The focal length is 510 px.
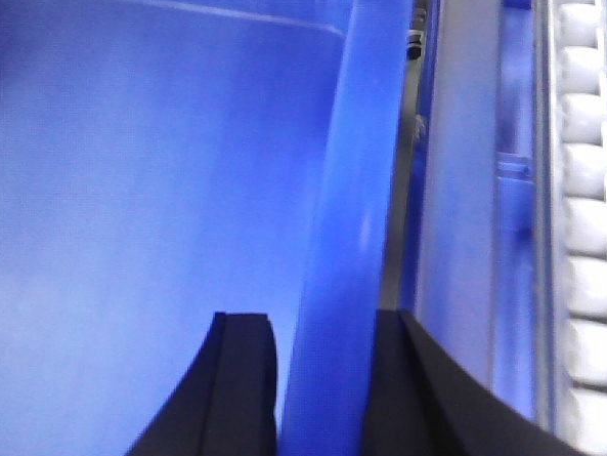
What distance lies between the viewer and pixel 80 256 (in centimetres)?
26.6

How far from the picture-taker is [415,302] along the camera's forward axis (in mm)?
243

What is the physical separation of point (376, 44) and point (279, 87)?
0.12 metres

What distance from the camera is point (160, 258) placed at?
10.49 inches

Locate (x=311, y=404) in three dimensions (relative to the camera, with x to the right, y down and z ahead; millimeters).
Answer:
(1, 31, 91)

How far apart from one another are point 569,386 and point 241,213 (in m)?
0.19

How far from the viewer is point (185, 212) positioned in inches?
10.84

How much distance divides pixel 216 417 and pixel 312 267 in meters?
0.05

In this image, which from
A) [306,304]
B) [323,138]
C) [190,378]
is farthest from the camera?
[323,138]

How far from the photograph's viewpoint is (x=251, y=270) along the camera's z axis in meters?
0.27

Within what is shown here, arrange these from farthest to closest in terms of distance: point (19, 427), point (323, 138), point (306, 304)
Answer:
point (323, 138) → point (19, 427) → point (306, 304)

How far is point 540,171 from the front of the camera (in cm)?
30.6

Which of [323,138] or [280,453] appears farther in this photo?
[323,138]

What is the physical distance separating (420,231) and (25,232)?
8.23 inches

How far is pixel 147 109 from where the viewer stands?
295 mm

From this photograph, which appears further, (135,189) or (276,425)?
(135,189)

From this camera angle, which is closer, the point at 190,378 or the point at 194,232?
the point at 190,378

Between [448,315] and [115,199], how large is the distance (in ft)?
0.60

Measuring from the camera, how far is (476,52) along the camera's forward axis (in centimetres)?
29.7

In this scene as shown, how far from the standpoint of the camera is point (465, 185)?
26.3 cm

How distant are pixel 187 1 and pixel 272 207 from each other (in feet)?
0.49

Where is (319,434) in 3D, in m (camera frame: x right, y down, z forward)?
(0.003, 0.035, 0.088)

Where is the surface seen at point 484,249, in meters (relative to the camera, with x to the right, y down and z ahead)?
(0.089, 0.011, 0.250)
